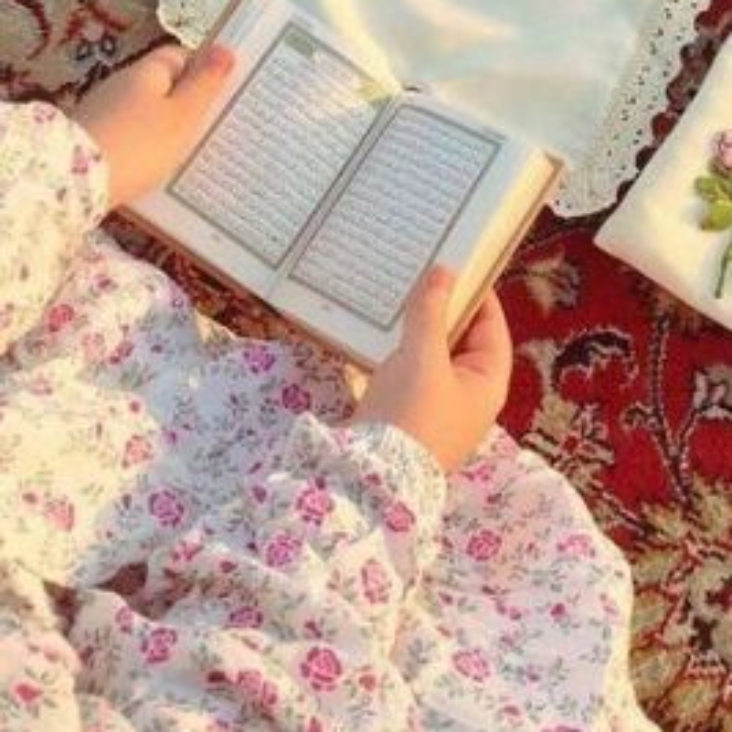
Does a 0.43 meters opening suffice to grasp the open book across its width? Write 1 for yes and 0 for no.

1

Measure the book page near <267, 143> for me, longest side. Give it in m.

0.14

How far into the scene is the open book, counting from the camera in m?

1.39

